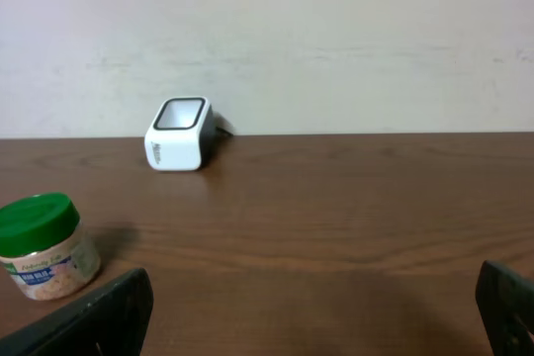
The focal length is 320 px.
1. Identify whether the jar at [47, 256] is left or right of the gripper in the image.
The jar at [47, 256]? left.
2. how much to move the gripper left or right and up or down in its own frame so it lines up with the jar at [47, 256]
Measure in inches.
It's 9.1 in to the left and 4.3 in down in the gripper's frame.
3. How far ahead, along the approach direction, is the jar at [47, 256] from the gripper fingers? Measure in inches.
That'd be 5.9 in.
